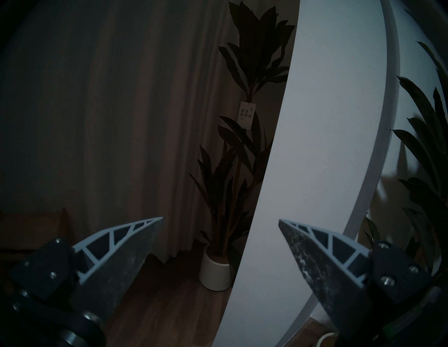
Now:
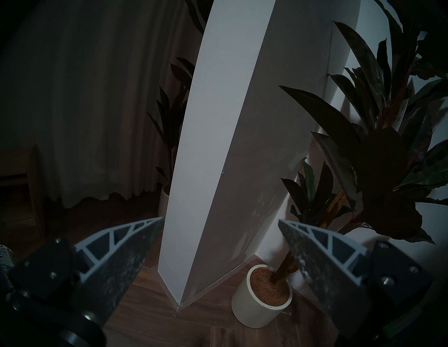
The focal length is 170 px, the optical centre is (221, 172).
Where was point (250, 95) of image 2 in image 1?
[362, 187]
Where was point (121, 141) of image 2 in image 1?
[160, 202]
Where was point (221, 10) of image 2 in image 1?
[306, 78]
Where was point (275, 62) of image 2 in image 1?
[378, 143]
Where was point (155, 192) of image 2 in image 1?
[192, 252]
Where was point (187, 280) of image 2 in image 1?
out of view
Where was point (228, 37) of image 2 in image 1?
[325, 115]
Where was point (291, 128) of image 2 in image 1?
[369, 195]
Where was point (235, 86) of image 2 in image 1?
[343, 176]
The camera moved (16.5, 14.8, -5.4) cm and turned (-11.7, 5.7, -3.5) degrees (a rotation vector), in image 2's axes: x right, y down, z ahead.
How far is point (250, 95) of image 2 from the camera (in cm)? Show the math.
Same point in image 1: (362, 187)
Lens distortion: too large to triangulate
Depth by eye: about 35.9 cm
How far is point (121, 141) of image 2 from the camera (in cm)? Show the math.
Same point in image 1: (160, 202)
Lens distortion: too large to triangulate
Depth by eye: about 102.5 cm
